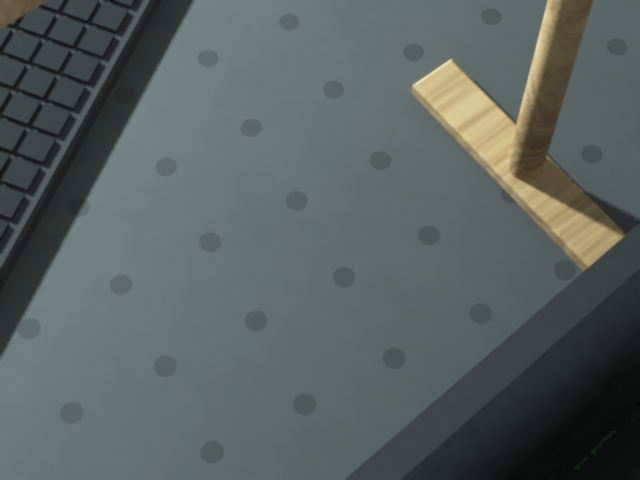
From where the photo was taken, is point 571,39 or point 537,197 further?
point 537,197

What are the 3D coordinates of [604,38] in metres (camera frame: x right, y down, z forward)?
(0.170, -0.120, 0.884)

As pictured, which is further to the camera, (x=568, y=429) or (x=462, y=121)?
(x=462, y=121)

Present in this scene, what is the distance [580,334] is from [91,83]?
377mm

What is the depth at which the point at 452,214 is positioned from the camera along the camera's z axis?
2.720 feet

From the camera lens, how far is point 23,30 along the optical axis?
34.00 inches

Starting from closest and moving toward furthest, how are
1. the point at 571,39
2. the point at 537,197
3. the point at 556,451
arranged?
the point at 571,39 < the point at 556,451 < the point at 537,197

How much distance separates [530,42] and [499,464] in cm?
30.9

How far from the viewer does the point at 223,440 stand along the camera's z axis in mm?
767

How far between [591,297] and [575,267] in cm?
25.4

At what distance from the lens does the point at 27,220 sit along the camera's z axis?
808 mm

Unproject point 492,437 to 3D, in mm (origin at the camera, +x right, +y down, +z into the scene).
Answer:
(70, 81, 605)

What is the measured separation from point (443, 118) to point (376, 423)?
185 mm

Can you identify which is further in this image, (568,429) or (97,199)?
(97,199)

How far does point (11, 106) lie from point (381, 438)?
281mm

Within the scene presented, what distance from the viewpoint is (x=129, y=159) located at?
84.2 centimetres

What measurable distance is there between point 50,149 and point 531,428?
0.324 meters

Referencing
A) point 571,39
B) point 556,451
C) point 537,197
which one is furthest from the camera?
point 537,197

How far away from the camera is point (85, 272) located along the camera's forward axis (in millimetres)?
809

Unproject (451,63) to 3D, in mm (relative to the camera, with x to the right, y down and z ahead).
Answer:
(76, -102, 860)

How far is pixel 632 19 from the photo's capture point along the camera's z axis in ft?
2.923

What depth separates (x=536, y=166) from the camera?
81.3cm

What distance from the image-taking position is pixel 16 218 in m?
0.808
